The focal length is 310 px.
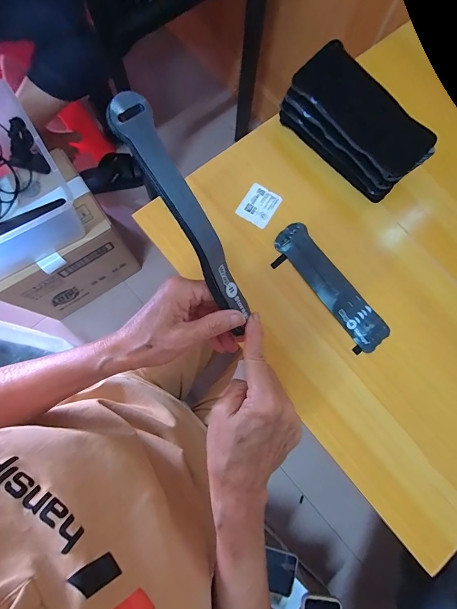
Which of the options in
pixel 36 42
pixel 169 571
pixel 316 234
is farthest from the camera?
pixel 36 42

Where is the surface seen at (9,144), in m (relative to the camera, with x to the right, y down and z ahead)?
(-0.459, -0.335, 0.660)

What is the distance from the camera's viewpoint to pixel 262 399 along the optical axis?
23.7 cm

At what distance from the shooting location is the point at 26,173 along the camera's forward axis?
0.682 meters

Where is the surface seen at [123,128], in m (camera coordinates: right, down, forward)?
(-0.069, -0.116, 0.208)

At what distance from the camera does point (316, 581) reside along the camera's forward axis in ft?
2.591

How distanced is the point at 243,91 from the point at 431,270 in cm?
70.0

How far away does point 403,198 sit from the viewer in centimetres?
48.4

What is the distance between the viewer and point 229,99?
1.056m

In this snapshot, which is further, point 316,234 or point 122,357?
point 316,234

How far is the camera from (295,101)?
1.443ft

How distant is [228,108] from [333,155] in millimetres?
768

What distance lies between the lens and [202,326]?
0.256 meters

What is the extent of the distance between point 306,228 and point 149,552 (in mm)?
399

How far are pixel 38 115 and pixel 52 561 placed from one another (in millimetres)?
842

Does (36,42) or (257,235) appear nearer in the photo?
(257,235)

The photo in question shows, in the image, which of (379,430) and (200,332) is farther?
(379,430)

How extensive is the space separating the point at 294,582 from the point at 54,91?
3.804ft

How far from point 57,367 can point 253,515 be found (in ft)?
0.656

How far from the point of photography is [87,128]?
959mm

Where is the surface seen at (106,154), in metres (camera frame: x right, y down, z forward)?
(-0.386, -0.473, 0.995)

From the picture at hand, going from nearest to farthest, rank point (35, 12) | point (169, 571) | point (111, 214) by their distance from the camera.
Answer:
point (169, 571) → point (35, 12) → point (111, 214)

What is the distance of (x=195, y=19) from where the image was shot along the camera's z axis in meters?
0.859
